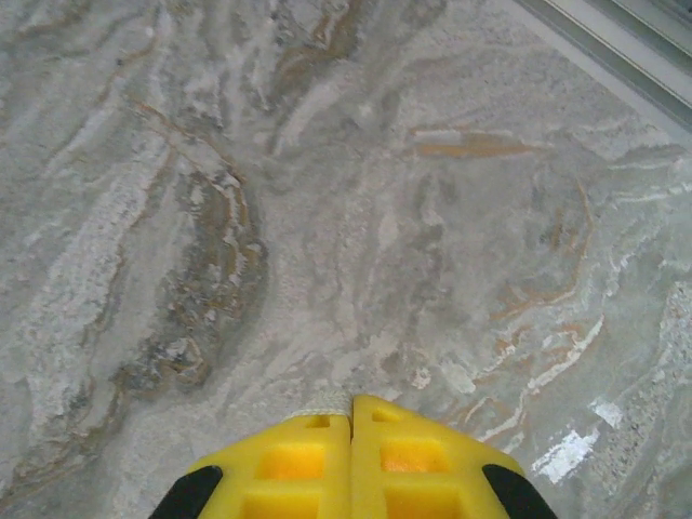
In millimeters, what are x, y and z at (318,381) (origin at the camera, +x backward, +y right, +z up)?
(-186, -13, -53)

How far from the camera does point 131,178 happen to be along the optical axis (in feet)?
0.669

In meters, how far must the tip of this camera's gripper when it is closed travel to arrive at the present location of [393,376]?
0.091

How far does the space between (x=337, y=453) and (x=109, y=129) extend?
0.673 feet

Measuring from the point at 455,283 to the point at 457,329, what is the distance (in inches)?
0.75

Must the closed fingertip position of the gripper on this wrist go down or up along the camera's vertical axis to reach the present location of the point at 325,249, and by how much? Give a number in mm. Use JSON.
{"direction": "up", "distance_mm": 40}

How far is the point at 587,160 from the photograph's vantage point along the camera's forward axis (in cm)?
17.1

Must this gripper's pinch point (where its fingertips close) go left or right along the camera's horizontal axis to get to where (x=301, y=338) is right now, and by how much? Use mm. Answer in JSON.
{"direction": "left", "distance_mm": 22}

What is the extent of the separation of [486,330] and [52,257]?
211 mm

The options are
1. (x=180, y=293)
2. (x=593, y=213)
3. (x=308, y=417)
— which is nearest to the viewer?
(x=308, y=417)

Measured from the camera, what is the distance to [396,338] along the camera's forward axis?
0.181 metres

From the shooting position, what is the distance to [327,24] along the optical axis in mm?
191

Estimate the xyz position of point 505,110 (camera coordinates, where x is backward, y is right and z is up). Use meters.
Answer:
(-0.177, 0.067, 0.063)

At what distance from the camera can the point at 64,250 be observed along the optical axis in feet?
0.685

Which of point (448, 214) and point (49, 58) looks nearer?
point (448, 214)

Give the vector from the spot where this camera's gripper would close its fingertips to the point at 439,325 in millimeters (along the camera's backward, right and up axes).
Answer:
(-85, 38, 8)

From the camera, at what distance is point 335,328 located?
0.609 ft

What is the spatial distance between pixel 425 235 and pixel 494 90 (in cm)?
6.8

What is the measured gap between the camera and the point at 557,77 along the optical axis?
17.4 centimetres

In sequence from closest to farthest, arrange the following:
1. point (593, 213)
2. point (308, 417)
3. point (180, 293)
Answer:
point (308, 417) → point (593, 213) → point (180, 293)

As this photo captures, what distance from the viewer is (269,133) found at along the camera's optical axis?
193mm

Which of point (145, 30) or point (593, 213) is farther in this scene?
point (145, 30)

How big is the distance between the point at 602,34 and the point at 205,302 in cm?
20.6

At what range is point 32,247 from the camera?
0.212 meters

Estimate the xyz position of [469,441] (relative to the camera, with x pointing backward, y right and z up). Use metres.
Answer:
(-0.071, 0.021, -0.031)

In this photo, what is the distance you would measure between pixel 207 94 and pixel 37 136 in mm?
94
